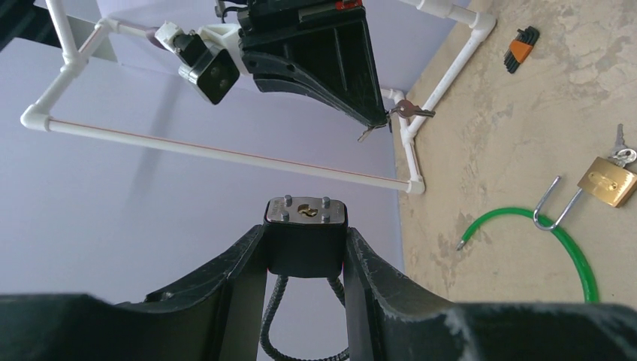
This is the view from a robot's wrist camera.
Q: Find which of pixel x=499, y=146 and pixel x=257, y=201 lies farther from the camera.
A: Pixel x=257, y=201
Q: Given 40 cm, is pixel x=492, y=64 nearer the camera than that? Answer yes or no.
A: No
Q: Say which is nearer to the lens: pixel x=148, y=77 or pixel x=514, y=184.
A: Pixel x=514, y=184
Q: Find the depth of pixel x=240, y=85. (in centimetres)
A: Approx. 107.7 cm
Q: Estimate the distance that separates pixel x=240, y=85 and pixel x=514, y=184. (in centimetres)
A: Approx. 86.4 cm
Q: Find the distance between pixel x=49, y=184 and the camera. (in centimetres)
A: Approx. 77.3 cm
